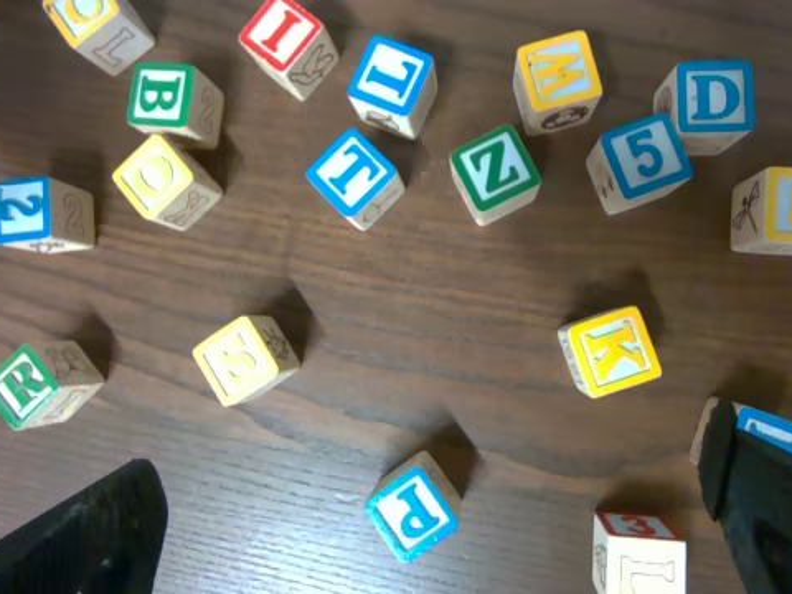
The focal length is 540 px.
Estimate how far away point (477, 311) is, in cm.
25.2
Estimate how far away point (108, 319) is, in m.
0.270
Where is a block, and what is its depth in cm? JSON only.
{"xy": [791, 200], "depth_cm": 21.2}
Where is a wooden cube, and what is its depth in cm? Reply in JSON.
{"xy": [47, 380], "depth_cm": 23.9}
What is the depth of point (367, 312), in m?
0.257
